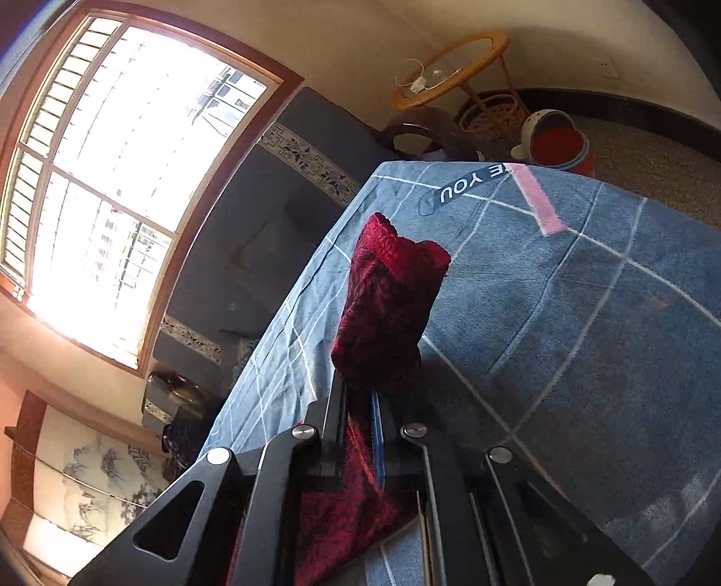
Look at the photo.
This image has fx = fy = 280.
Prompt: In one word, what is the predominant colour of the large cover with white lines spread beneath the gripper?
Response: Blue

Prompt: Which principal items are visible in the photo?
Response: The photo shows a black gripper, a dark red patterned cloth, a blue cover with white lines, a window, a small round table, a red and white container, and a wall hanging depicting animals.

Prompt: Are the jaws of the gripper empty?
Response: No, the jaws of the gripper are holding a piece of fabric.

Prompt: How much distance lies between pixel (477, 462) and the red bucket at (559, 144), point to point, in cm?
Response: roughly 87.3 centimetres

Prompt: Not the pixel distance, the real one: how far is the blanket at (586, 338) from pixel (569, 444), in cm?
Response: roughly 5.4 centimetres

